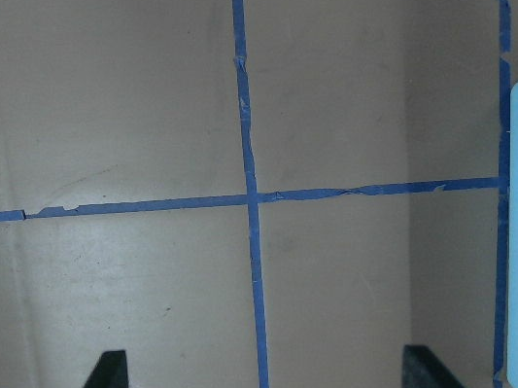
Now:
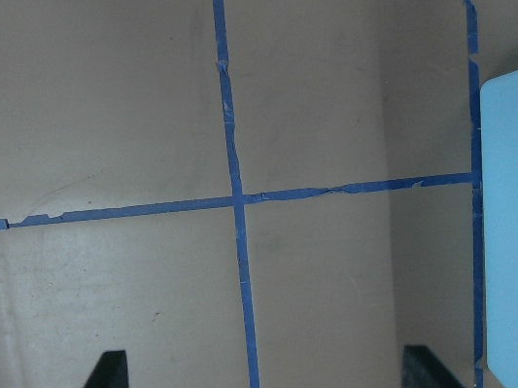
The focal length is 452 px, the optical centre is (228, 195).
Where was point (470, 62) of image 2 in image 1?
[502, 61]
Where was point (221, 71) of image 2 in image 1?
[238, 67]
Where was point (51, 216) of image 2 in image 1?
[66, 208]
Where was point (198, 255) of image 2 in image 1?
[211, 252]
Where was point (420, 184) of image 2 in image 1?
[442, 187]
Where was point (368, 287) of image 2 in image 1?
[384, 292]
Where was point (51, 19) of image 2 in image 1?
[70, 12]
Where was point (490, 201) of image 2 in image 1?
[517, 208]
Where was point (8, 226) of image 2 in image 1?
[25, 216]
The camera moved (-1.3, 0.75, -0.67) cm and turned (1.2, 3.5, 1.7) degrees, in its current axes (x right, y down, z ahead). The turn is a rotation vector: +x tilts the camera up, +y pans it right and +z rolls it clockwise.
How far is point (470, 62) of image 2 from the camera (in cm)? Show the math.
Match in image 1: (502, 61)
Lens distortion: small
Corrected for the turn = (502, 61) rotated by (-1.2, -3.5, -1.7) degrees = (460, 68)
Disparity in x = 460 - 470 = -10 px
Pixels from centre = 460 - 228 = 232 px
Depth = (focal length × move right - pixels from centre × move ahead) / disparity = (452 × (-1.3) - 232 × (-0.67)) / (-10) = (-587.6 - (-155.44)) / (-10) = -432.16 / (-10) = 43.2 cm
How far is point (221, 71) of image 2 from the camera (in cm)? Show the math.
Match in image 1: (238, 67)
Lens distortion: small
Corrected for the turn = (238, 67) rotated by (-1.2, -3.5, -1.7) degrees = (207, 77)
Disparity in x = 207 - 221 = -14 px
Pixels from centre = 207 - 228 = -21 px
Depth = (focal length × move right - pixels from centre × move ahead) / disparity = (452 × (-1.3) - (-21) × (-0.67)) / (-14) = (-587.6 - 14.07) / (-14) = -601.67 / (-14) = 43.0 cm
